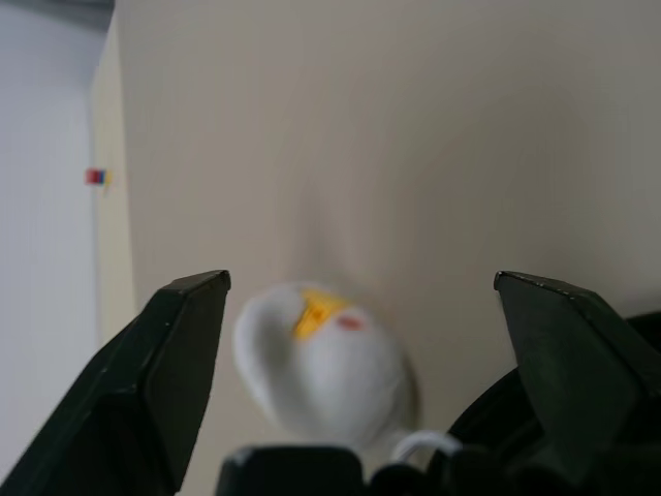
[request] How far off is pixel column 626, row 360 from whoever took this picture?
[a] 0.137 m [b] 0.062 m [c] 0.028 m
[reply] [b] 0.062 m
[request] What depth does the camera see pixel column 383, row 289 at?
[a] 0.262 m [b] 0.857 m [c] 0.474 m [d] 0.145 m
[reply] [d] 0.145 m
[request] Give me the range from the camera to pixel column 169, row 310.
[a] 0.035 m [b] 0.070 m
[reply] [b] 0.070 m
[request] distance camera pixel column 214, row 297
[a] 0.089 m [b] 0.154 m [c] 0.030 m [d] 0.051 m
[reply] [a] 0.089 m
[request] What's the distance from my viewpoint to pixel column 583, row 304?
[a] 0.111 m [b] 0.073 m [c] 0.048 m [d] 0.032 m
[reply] [b] 0.073 m
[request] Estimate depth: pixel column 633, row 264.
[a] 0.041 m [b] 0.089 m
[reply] [b] 0.089 m
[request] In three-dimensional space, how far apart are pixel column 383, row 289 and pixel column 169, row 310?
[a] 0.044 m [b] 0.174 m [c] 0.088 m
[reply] [c] 0.088 m
